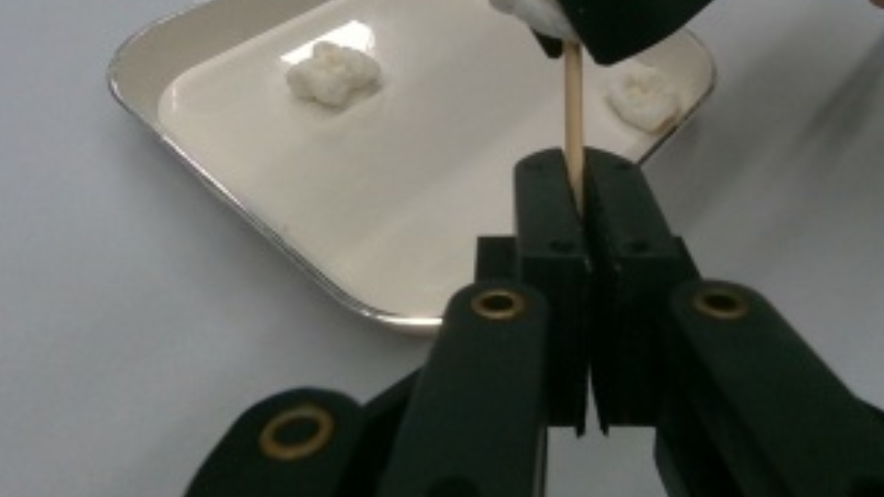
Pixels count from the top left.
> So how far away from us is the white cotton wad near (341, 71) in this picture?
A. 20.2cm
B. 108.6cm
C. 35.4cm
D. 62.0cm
A
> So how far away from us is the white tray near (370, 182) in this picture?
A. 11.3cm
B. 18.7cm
B
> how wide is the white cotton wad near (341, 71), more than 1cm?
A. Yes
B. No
A
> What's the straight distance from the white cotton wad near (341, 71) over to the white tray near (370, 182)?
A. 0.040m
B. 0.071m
A
